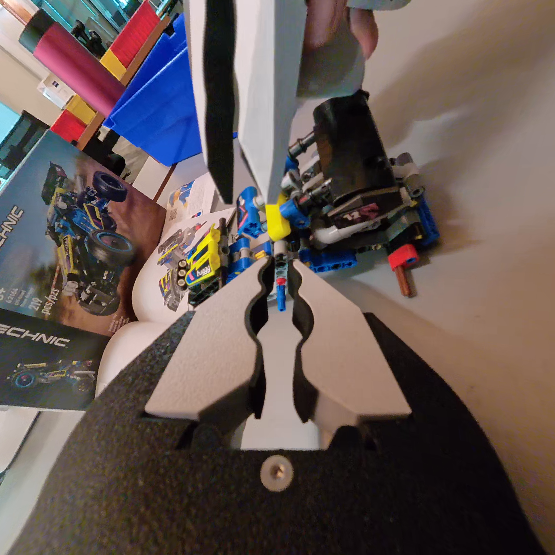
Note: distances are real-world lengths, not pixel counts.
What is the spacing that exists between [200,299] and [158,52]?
0.506 meters

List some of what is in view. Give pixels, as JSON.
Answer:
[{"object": "thin grey beam", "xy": [280, 275]}]

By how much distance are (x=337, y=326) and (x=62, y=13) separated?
7.483m

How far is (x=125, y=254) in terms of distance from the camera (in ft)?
1.006

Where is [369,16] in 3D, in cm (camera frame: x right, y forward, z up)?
(4.6, 14.1, 13.0)

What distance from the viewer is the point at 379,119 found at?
217 millimetres

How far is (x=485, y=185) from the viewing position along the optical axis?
0.473 feet

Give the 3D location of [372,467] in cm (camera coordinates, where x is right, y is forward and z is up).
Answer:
(1.8, 4.9, -3.6)

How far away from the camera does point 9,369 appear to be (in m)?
0.206

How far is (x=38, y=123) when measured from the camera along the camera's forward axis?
2099 mm

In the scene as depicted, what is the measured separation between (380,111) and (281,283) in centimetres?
17.5

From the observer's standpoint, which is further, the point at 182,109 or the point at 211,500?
the point at 182,109

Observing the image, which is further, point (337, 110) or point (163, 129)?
point (163, 129)

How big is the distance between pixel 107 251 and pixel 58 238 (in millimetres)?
42

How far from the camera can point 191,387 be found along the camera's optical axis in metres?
0.069

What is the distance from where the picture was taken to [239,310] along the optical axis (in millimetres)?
96

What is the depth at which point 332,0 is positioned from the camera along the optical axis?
0.101 meters

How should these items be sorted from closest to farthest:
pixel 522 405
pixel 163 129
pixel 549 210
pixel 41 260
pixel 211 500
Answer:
1. pixel 211 500
2. pixel 522 405
3. pixel 549 210
4. pixel 41 260
5. pixel 163 129
